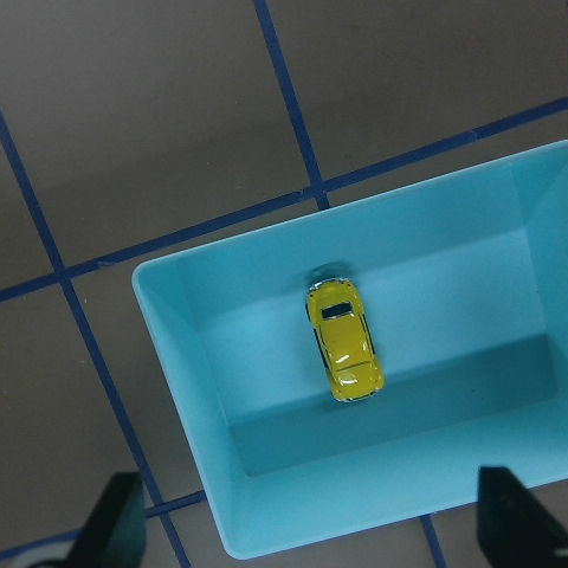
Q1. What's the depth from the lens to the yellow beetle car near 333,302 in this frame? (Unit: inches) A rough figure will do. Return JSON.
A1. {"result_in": 18}

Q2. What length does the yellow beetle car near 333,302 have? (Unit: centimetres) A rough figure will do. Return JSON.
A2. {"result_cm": 11}

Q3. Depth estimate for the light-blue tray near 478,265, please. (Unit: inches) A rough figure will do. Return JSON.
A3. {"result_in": 19}

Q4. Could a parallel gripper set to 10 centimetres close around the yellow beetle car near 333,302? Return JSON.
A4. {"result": true}

